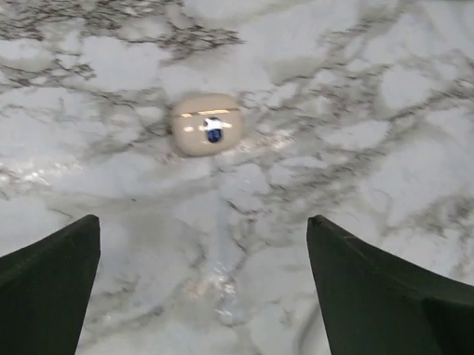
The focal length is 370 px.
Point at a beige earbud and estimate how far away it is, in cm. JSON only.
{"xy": [208, 124], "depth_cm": 26.4}
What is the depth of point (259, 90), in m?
0.30
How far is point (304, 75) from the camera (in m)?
0.32
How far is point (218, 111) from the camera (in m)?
0.27
